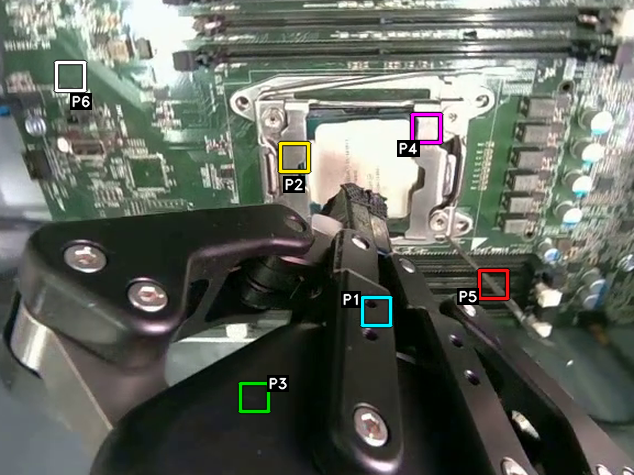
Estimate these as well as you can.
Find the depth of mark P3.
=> about 67 millimeters
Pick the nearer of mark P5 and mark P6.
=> mark P6
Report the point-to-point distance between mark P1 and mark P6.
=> about 157 millimeters
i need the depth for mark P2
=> about 177 millimeters
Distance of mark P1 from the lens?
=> about 90 millimeters
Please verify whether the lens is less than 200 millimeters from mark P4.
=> yes
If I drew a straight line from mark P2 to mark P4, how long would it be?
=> about 53 millimeters
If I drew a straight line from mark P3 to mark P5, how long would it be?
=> about 170 millimeters
